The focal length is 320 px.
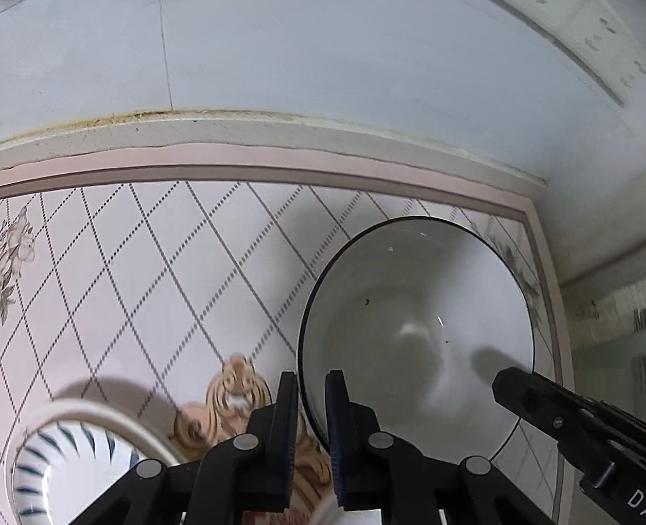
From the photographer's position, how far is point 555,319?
0.358m

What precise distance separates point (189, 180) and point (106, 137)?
12.5cm

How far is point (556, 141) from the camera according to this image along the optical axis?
32.5cm

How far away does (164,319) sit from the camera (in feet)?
0.811

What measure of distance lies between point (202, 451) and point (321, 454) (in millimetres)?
102

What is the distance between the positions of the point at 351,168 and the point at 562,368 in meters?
0.396

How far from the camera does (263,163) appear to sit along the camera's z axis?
33.6cm

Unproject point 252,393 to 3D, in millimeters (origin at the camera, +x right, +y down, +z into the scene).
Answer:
(-58, 108, 241)

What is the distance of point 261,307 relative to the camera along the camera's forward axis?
0.272m

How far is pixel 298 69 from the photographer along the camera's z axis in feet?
0.865

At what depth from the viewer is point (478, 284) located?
5.61 inches

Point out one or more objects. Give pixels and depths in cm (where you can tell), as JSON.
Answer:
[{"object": "white tiled wall", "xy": [256, 51], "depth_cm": 23.9}, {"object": "blue-striped bowl", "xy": [65, 473], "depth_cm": 15.2}, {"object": "patterned mat", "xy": [127, 267], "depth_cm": 25.6}, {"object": "socket strip", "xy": [575, 15]}]

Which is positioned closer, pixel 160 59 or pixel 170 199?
pixel 160 59

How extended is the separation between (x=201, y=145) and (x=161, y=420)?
11.30 inches

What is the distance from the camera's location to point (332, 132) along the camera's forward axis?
13.18 inches

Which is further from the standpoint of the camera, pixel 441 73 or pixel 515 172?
pixel 515 172

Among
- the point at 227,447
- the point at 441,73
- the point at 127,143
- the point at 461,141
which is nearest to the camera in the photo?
the point at 227,447

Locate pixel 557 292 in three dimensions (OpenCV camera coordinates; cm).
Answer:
(35.4, 3.3, 37.9)
